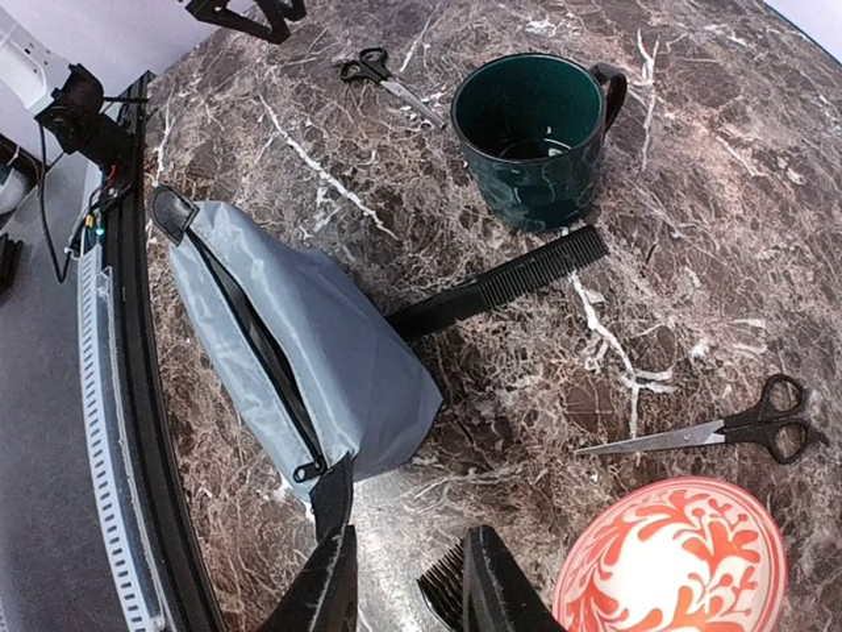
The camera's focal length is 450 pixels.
Fill the blank with left or right so the sentence is incorrect for the camera view: 'The gripper is not to the ___ of the dark green cup.'
Answer: left
Suppose a grasp at the current spot misses the dark green cup. Seen from the camera, which side of the dark green cup did the empty grasp land on, right or left?
Answer: left
Could a small leftward step, from the camera's view, help line the gripper up with the black comb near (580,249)?
Answer: no
